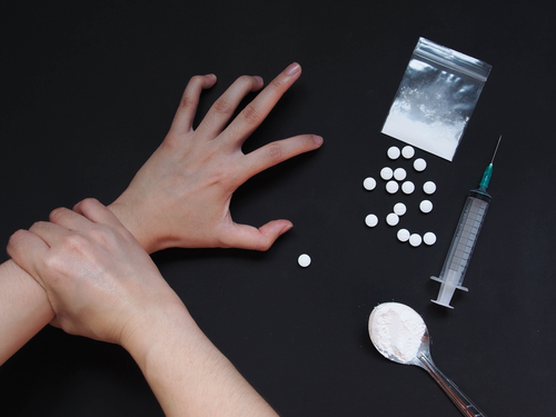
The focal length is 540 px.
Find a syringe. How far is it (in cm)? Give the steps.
Location: (464, 240)
Edge pixels: (442, 305), (499, 138)
Size in the image = sqrt((499 - 442)**2 + (305 - 138)**2) = 176 px
Actual size ~ 13.0 cm
Distance = focal length * actual size / size in the image = 540 * 13.0 / 176 = 39.9 cm
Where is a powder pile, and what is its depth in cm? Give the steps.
Location: (396, 330)
Edge pixels: (381, 304), (411, 358)
Size in the image = sqrt((411 - 381)**2 + (358 - 304)**2) = 62 px
Actual size ~ 4.5 cm
Distance = focal length * actual size / size in the image = 540 * 4.5 / 62 = 39.2 cm
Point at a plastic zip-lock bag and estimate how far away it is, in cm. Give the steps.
Location: (436, 98)
Edge pixels: (415, 146), (456, 51)
Size in the image = sqrt((456 - 415)**2 + (146 - 51)**2) = 103 px
Actual size ~ 7.8 cm
Distance = focal length * actual size / size in the image = 540 * 7.8 / 103 = 40.9 cm
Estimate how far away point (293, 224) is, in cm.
40.7
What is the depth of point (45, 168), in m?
0.420
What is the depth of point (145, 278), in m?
0.325
